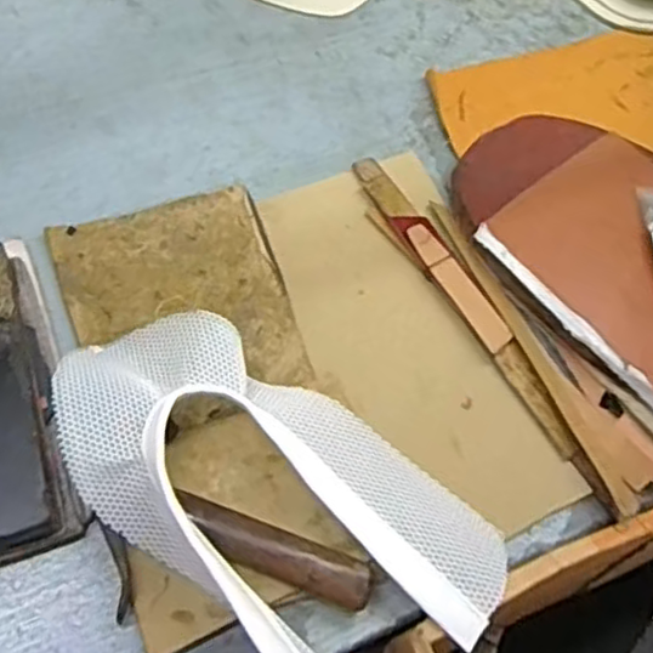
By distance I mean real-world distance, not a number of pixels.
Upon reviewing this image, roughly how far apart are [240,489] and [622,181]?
392mm

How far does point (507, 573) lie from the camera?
0.52 meters

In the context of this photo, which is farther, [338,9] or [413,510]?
[338,9]

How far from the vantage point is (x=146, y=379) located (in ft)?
1.65

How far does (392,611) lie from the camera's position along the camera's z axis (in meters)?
0.51

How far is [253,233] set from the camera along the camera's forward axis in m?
0.60

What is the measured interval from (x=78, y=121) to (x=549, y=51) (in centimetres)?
45.7

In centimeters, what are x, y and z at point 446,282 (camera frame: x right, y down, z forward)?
(8.8, -3.5, 60.5)

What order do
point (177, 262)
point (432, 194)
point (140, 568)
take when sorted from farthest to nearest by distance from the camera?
point (432, 194) > point (177, 262) > point (140, 568)

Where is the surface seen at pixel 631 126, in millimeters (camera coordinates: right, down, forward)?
(278, -185, 741)

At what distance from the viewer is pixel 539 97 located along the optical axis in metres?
0.74

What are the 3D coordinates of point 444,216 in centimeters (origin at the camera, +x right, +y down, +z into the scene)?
(9.4, -9.0, 64.0)

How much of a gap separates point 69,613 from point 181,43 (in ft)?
1.57

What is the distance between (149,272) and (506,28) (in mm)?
449

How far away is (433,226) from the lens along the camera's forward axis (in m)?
0.63

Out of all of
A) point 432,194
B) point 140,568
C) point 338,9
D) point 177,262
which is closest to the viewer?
point 140,568

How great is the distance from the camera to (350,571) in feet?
1.60

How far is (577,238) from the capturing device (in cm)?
62.8

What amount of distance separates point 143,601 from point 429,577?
166 millimetres

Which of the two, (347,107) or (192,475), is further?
(347,107)

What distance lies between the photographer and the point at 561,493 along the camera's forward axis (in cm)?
55.4

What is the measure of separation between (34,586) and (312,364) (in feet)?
0.73

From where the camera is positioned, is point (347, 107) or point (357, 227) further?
point (347, 107)
